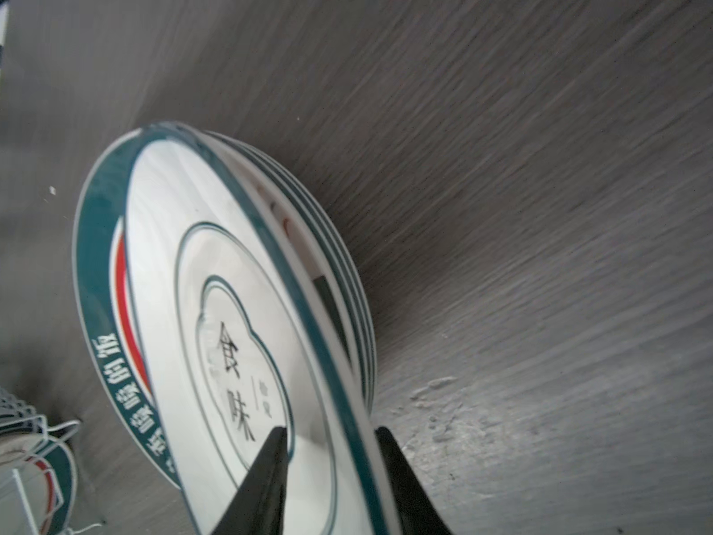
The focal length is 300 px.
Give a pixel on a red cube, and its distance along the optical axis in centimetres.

There isn't a red cube in this view.

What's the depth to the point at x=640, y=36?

The range from the camera to the point at x=640, y=36 is 9.9 centimetres.

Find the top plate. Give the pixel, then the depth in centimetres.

x=209, y=297, 15.4 centimetres

